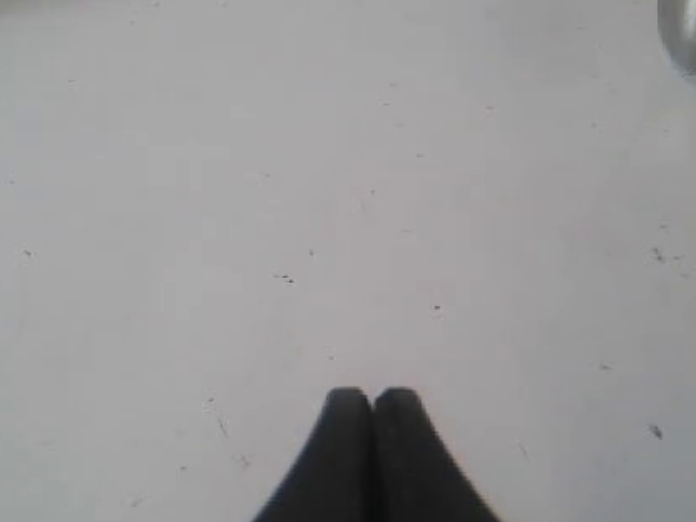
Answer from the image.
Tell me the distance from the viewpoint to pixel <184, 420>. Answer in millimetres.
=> Depth: 274mm.
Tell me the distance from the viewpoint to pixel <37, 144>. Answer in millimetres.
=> Depth: 414mm.
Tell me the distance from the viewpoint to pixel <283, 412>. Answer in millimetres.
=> Depth: 271mm.
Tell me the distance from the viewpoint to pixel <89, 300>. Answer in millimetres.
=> Depth: 324mm.
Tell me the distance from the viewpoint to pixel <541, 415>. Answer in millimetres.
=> Depth: 255mm.
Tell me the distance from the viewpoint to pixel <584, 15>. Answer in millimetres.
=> Depth: 426mm.
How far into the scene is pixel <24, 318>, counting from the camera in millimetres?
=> Pixel <24, 318> sits about 322mm away.
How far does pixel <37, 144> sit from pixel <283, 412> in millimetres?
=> My estimate is 223mm.
